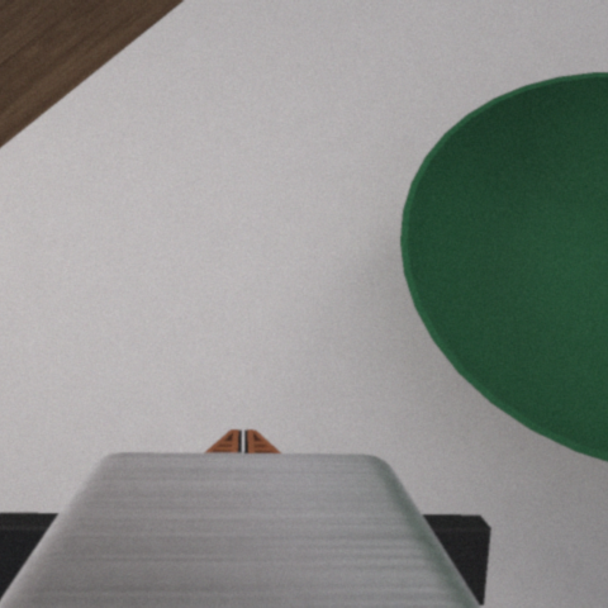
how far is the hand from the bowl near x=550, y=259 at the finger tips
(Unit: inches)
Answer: 6.8 in
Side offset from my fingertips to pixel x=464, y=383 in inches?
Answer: right 4.0 in
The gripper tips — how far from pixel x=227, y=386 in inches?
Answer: 2.8 in
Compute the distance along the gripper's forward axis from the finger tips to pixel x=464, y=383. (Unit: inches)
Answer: 2.0 in
